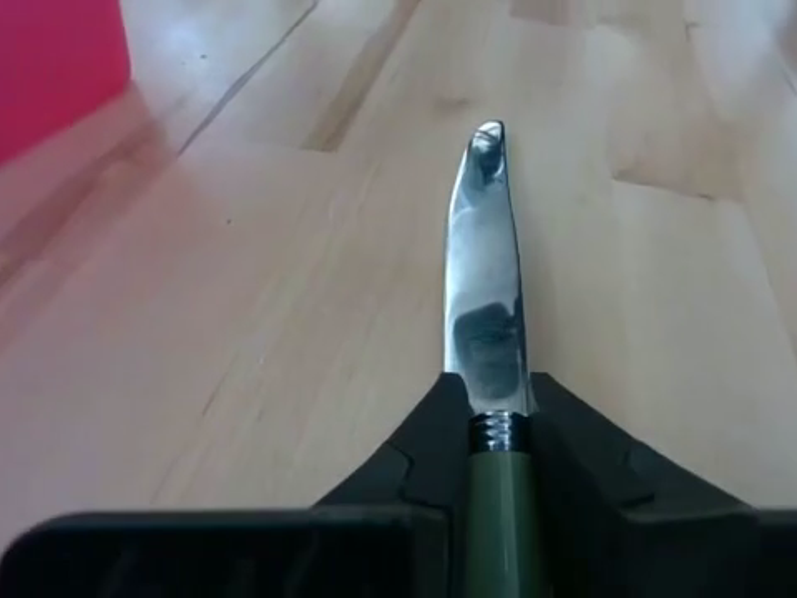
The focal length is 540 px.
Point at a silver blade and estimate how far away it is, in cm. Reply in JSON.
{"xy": [484, 283], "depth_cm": 10.4}
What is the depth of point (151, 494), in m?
0.085
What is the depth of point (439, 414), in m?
0.084
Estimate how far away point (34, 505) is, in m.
0.084
